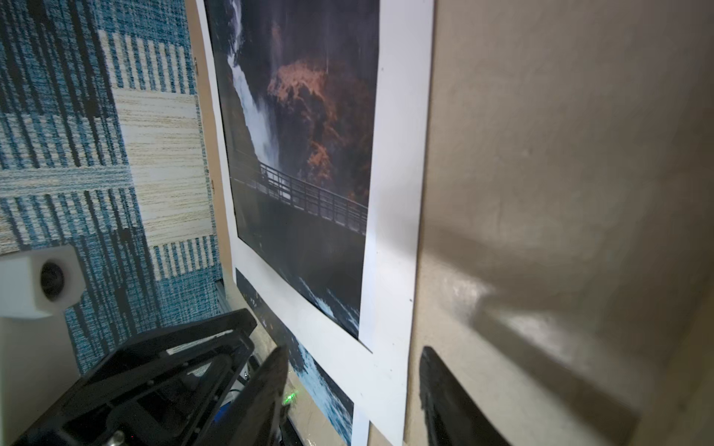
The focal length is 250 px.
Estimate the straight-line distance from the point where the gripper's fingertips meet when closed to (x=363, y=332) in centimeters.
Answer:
6.3

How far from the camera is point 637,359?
2.63 inches

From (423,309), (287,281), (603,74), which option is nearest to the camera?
(603,74)

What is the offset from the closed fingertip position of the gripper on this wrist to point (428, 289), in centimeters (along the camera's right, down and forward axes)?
(3.5, -2.1, 2.0)

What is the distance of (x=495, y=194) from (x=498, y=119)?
0.023 metres

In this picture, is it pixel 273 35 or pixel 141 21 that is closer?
pixel 273 35

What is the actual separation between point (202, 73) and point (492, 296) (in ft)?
1.318

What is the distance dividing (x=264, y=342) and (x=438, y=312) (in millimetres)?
305

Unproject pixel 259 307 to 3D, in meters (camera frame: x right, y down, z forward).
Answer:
(-0.116, 0.101, 0.309)

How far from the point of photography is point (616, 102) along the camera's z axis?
0.201 feet

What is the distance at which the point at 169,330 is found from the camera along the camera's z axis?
0.563 ft

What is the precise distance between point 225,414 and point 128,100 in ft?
1.693

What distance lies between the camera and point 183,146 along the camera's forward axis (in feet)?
1.515

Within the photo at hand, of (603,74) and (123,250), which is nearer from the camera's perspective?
(603,74)

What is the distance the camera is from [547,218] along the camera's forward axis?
0.249 ft

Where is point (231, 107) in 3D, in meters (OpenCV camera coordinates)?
(-0.129, -0.111, 0.264)

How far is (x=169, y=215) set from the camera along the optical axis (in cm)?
47.8

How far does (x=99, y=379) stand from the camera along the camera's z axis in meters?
0.142

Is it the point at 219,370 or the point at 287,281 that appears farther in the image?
the point at 287,281

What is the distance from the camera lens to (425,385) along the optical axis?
0.087 m

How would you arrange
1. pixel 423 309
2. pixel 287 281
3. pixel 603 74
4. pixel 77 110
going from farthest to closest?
pixel 77 110, pixel 287 281, pixel 423 309, pixel 603 74

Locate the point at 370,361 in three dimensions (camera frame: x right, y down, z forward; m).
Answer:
(0.011, 0.082, 0.156)

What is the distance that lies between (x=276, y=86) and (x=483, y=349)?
0.192 m

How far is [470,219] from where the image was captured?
0.094m

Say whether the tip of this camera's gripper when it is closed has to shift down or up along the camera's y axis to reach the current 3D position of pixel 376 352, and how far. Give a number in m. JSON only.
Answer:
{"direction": "down", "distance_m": 0.023}

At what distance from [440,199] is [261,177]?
0.183 meters

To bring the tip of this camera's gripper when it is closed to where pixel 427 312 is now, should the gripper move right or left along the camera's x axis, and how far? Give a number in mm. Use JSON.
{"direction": "right", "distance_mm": 36}
